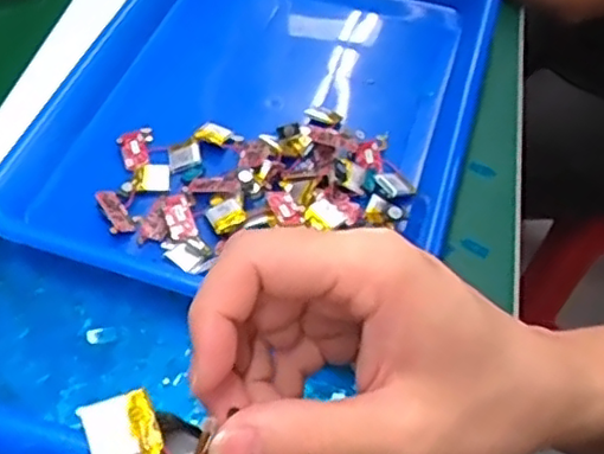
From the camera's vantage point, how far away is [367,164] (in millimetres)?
442

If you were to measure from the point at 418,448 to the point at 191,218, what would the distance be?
0.222m

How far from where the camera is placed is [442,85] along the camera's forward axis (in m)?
0.496

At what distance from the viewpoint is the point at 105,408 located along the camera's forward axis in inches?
7.89

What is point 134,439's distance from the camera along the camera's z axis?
0.202 meters

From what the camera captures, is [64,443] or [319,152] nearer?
[64,443]

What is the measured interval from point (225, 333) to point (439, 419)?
0.067 m

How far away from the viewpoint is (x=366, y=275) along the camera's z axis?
0.213 metres

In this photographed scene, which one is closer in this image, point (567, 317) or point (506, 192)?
point (506, 192)

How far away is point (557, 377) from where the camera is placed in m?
0.234

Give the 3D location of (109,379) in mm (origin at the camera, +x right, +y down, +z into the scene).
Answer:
(-97, 77, 354)

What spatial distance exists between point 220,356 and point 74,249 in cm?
19.1

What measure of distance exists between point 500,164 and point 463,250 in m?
0.075

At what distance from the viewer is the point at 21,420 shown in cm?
31.3

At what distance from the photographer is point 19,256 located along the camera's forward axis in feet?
1.287

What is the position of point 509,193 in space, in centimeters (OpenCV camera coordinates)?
(12.7, -2.1, 44.8)

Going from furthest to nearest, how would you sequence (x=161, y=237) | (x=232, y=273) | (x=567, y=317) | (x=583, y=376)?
(x=567, y=317), (x=161, y=237), (x=583, y=376), (x=232, y=273)

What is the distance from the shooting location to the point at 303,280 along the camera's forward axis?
0.211m

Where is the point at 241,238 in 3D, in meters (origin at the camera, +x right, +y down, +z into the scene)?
(-0.018, 0.004, 0.211)

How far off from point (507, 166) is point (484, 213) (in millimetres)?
39

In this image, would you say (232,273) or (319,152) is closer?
(232,273)

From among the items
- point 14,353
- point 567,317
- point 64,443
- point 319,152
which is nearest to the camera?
point 64,443
